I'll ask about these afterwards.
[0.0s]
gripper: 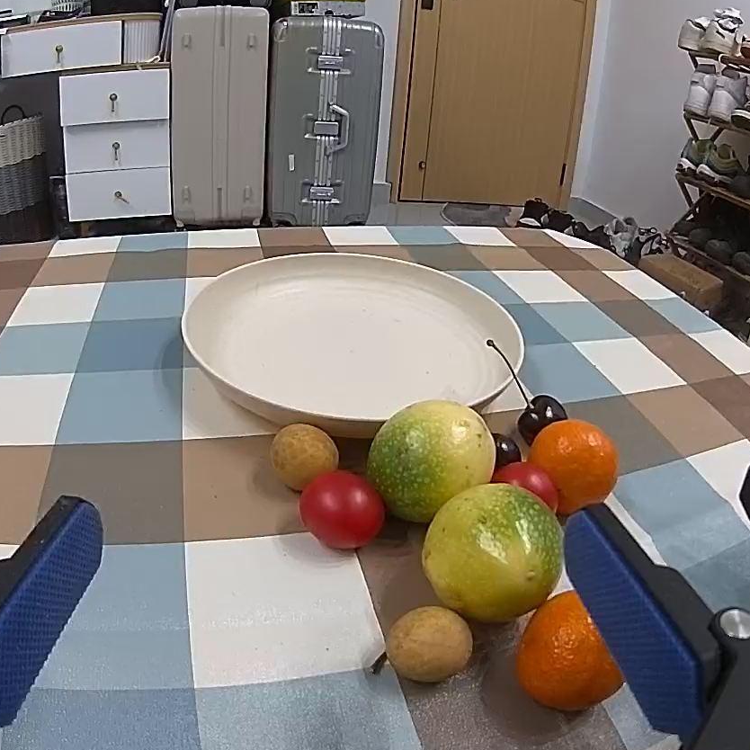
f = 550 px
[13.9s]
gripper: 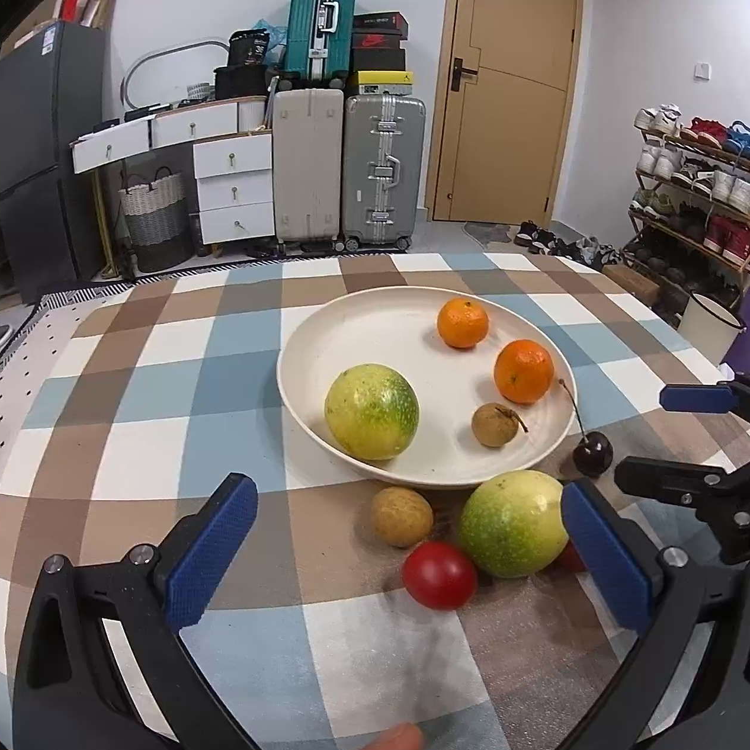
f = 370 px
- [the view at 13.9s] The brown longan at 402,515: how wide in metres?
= 0.033
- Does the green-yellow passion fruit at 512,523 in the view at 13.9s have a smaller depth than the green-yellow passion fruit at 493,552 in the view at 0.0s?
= yes
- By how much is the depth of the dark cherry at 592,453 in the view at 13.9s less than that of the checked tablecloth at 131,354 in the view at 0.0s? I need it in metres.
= 0.146
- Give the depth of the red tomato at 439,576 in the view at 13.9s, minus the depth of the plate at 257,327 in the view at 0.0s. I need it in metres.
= -0.247
